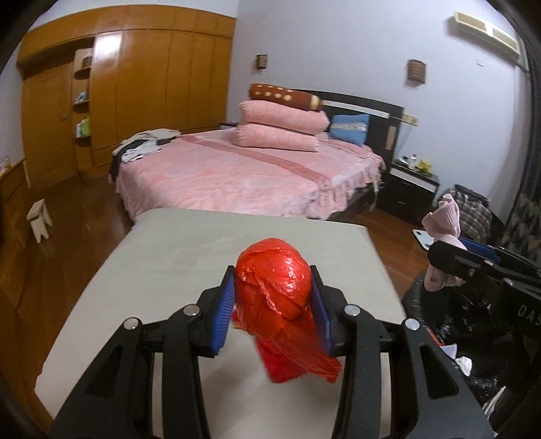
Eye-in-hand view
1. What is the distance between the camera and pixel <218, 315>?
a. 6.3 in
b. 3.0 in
b
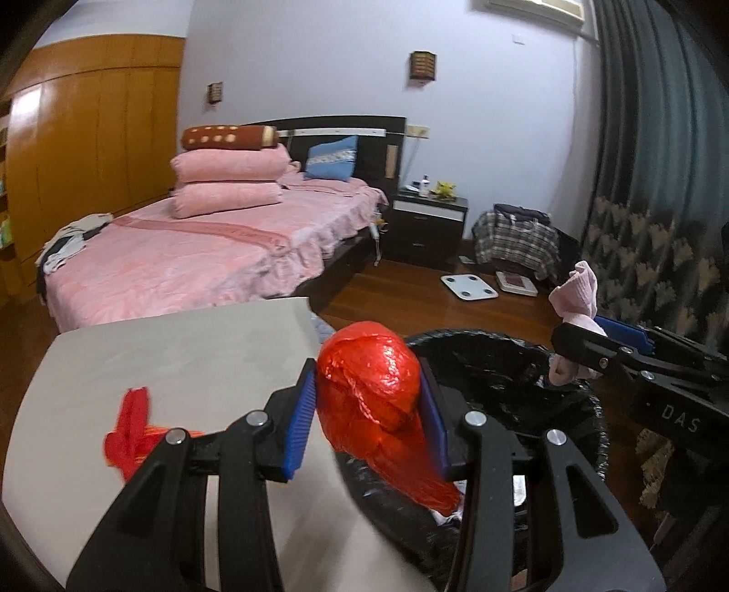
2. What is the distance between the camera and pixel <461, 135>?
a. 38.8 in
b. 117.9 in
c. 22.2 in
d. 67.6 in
d
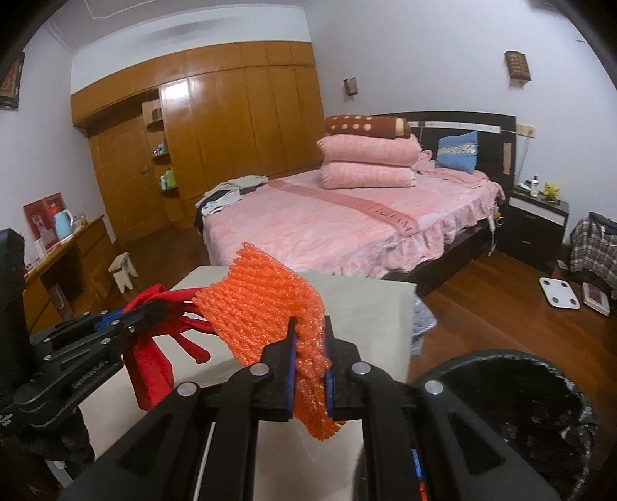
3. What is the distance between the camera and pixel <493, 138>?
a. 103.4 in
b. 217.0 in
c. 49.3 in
c
